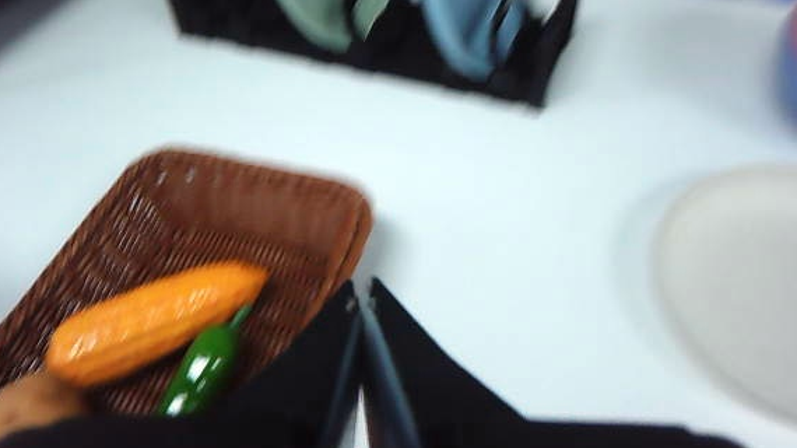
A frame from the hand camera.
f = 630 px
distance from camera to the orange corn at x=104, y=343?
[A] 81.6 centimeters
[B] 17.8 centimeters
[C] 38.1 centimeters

C

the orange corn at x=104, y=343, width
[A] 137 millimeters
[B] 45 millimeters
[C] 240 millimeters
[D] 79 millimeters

B

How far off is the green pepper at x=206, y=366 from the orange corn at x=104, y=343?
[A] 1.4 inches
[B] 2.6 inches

B

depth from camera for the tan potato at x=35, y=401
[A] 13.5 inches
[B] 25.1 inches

A

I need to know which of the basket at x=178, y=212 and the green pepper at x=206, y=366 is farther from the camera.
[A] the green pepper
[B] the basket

B

